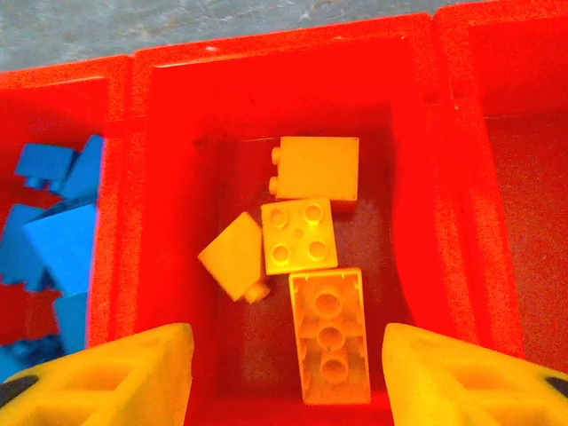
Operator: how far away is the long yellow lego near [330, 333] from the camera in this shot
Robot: 6.1 in.
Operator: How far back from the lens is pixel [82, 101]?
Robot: 6.3 in.
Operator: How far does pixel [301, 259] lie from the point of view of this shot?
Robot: 5.9 in.
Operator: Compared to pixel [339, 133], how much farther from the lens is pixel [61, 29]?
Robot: 2.2 in.
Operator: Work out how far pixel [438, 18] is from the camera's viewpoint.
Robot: 4.9 in.
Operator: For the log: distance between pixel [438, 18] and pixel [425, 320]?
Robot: 4.4 in.
